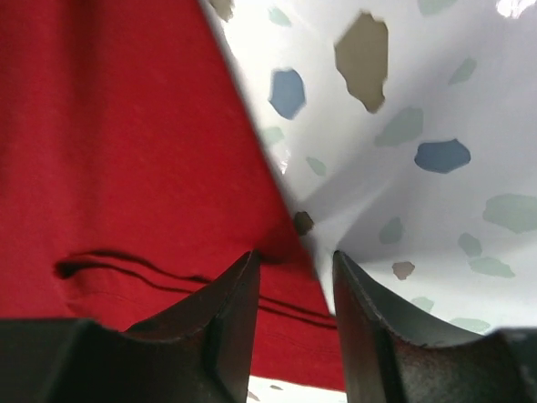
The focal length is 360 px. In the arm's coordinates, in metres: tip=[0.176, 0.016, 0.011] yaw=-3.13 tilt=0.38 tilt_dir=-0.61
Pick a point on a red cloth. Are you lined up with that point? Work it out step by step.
Red cloth: at (130, 153)
Spot straight below the gripper: (297, 252)
Gap right in the image ≈ -0.066 m
Gap up in the image ≈ 0.040 m
Image right, in the arm's axes = (cos(yaw), sin(yaw)) = (cos(-3.13), sin(-3.13)) = (-1.000, -0.012)
Image up, in the arm's axes = (-sin(yaw), cos(yaw)) = (0.012, -1.000)
Move = gap right * image right + gap up * image up = -0.066 * (-1.000, -0.012) + 0.040 * (0.012, -1.000) = (0.066, -0.039) m
Goal = tip + move = (0.176, 0.016) + (0.066, -0.039) = (0.242, -0.023) m
Distance to move = sqrt(0.066^2 + (-0.039)^2) = 0.077 m
Lined up (within 0.02 m)? 0.077 >= 0.02, so no
